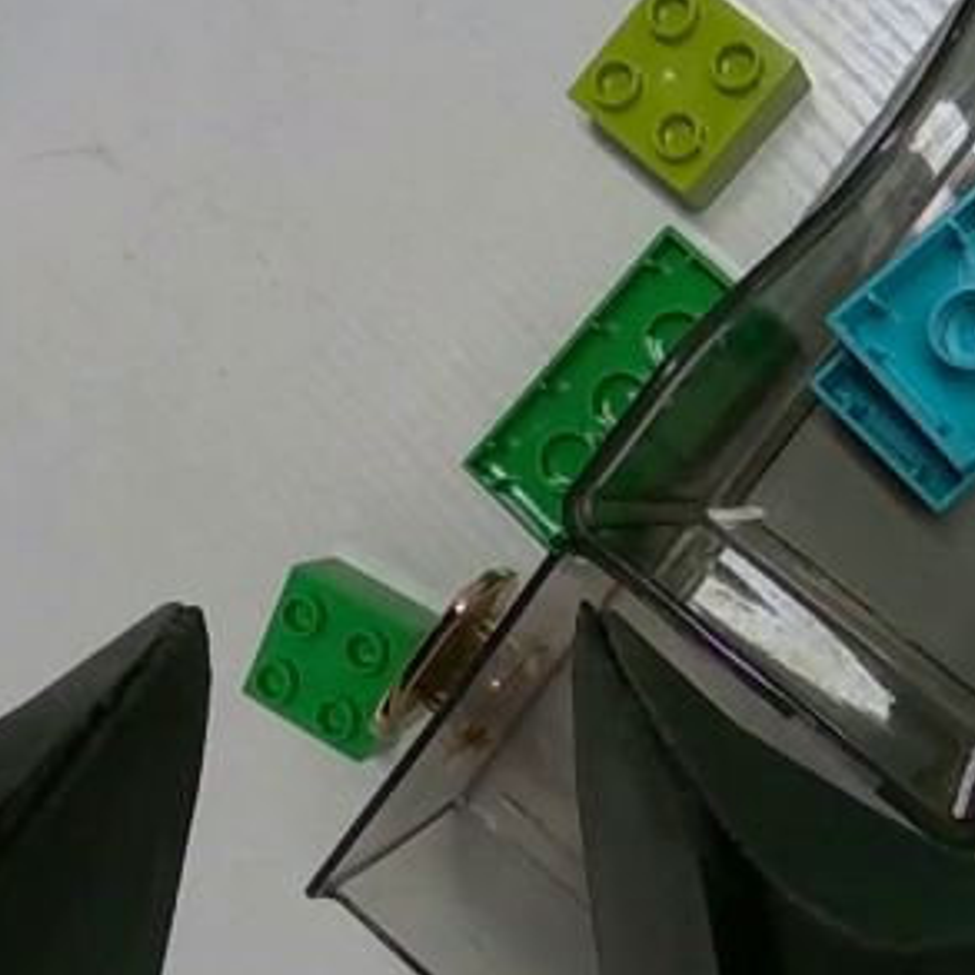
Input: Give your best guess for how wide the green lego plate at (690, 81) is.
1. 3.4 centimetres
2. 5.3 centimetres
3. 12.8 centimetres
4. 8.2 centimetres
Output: 1. 3.4 centimetres
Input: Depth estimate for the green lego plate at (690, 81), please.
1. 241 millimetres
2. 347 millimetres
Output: 1. 241 millimetres
